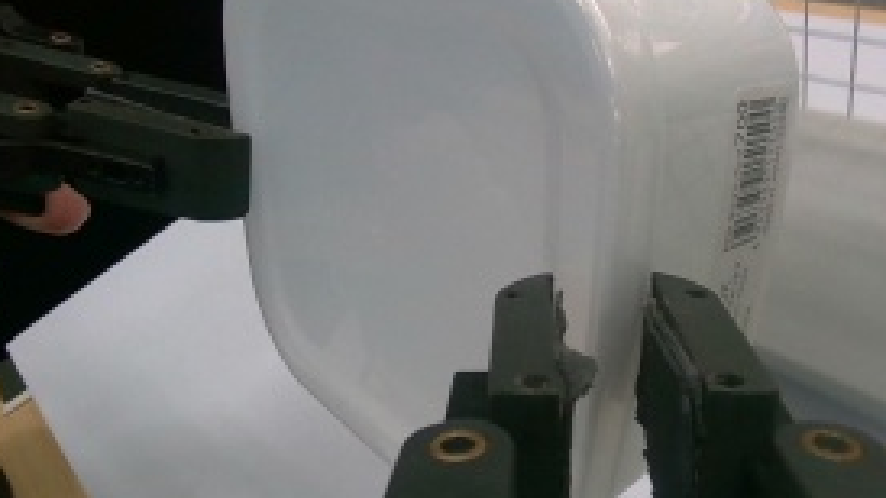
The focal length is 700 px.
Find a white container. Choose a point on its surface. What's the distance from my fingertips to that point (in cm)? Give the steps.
Where the fingertips would meet: pixel (593, 347), depth ≈ 11.2 cm
White container: pixel (499, 79), depth ≈ 11.7 cm
Forward = object depth − fingertip depth = 11.7 − 11.2 = 0.5 cm
Right of the fingertips ≈ -1.5 cm
Down from the fingertips ≈ -4.4 cm
Straight-line distance = √(forward² + right² + down²) = √(0.5² + (-1.5)² + (-4.4)²) = 4.7 cm
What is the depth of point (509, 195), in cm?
12.7
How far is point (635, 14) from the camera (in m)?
0.097
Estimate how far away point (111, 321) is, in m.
0.444
